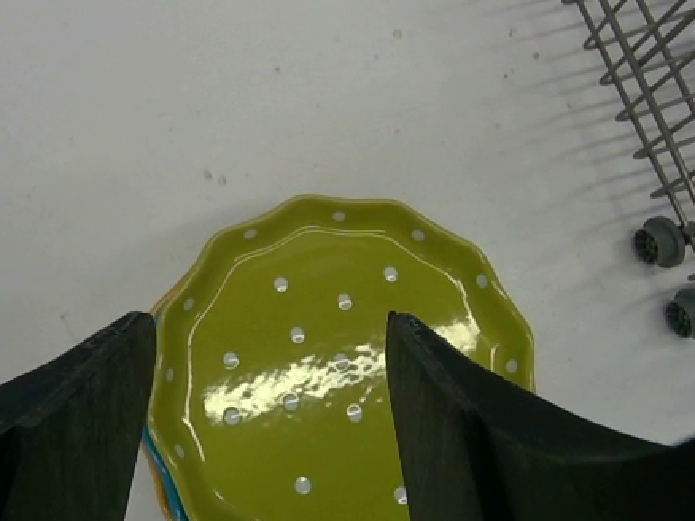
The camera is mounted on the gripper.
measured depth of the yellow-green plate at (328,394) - 31.0 centimetres
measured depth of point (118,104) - 44.0 centimetres
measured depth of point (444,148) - 45.7 centimetres
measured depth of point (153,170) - 43.1 centimetres
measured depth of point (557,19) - 49.4 centimetres
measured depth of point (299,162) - 44.3 centimetres
